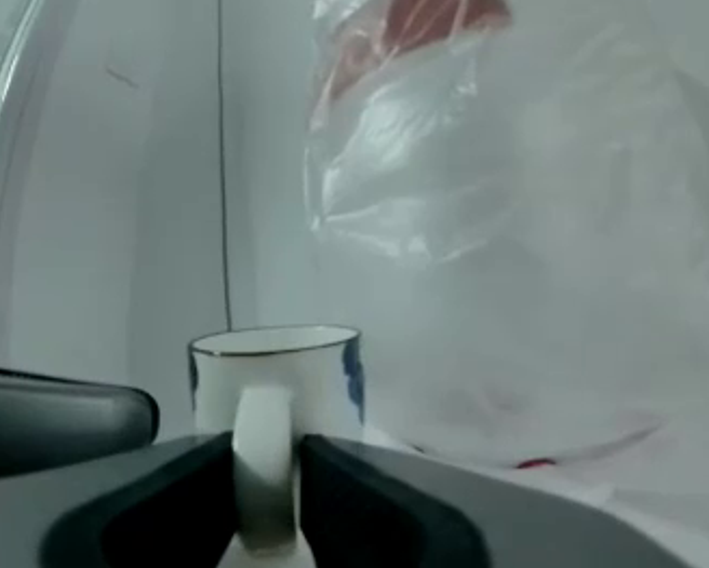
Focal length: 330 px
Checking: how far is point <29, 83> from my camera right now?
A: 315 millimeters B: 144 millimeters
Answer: A
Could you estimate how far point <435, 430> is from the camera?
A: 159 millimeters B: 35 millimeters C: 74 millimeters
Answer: A
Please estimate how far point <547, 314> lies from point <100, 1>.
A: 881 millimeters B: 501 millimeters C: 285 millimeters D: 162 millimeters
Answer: A
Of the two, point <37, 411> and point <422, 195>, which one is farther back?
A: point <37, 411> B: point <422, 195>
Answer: B
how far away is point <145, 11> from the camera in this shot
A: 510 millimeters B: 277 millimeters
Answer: A
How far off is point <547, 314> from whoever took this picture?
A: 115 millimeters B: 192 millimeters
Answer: A
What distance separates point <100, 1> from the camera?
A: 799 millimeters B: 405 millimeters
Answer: B
